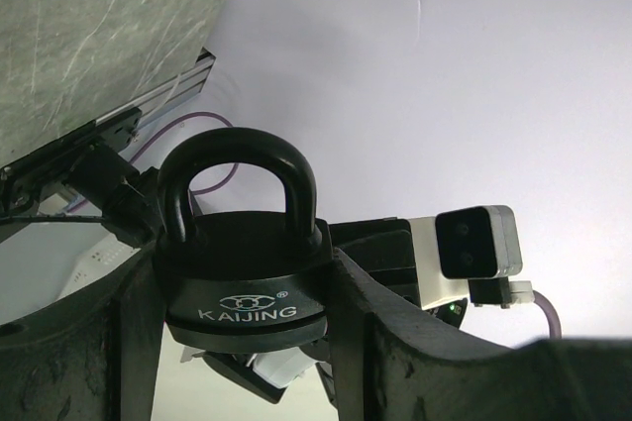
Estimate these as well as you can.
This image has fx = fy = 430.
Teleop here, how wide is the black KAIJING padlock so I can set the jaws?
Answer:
5.0 centimetres.
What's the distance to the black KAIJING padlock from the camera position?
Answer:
11.8 centimetres.
